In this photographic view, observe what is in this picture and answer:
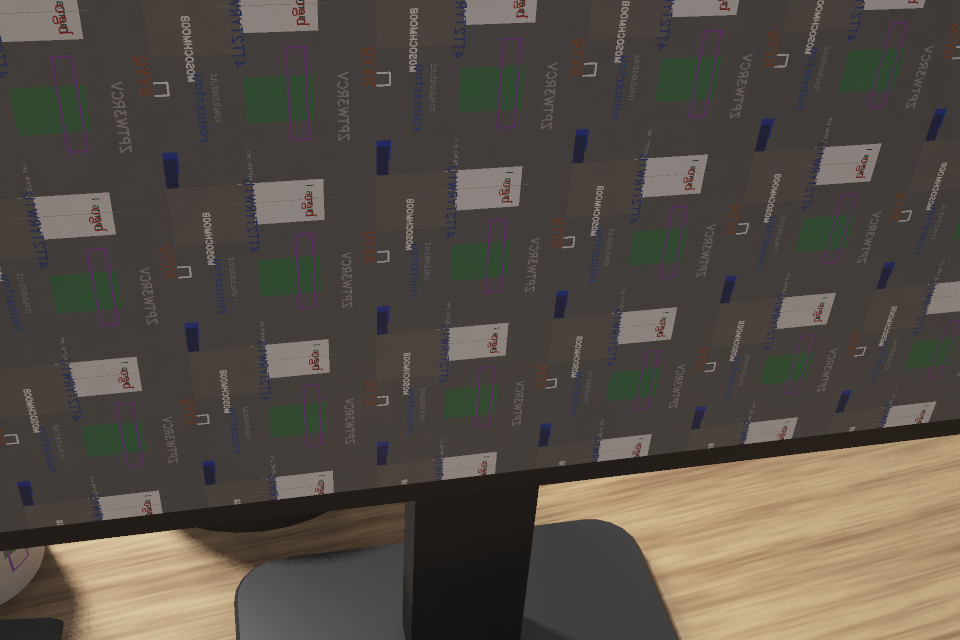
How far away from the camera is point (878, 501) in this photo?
680 millimetres

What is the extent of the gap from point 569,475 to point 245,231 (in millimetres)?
185

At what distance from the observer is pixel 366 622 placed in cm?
57.9

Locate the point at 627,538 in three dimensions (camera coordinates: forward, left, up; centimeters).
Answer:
(63.3, -8.2, -12.1)

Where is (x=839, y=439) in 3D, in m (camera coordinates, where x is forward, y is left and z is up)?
(0.511, -0.161, -0.053)

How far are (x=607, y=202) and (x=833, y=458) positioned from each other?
1.224 ft

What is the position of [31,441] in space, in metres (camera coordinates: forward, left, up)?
(0.413, 0.162, -0.044)

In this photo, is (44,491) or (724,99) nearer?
(724,99)

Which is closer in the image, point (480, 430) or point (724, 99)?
point (724, 99)

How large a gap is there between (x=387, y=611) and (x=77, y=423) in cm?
22.8

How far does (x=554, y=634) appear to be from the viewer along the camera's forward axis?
1.902ft

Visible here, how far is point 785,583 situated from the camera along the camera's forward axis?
0.627 meters

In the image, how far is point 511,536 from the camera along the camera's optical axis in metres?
0.518

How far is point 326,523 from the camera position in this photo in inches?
25.32

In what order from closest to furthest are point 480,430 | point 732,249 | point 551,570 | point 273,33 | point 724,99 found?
point 273,33, point 724,99, point 732,249, point 480,430, point 551,570

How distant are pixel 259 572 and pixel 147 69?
335 millimetres

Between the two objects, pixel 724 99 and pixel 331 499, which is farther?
pixel 331 499

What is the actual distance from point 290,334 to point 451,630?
210 mm

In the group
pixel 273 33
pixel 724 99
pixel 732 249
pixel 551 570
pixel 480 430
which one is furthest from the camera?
pixel 551 570

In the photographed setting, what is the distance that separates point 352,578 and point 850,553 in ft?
0.920

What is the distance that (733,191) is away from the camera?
1.351 feet

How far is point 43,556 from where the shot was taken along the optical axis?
0.606 meters

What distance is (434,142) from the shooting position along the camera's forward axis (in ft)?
1.224
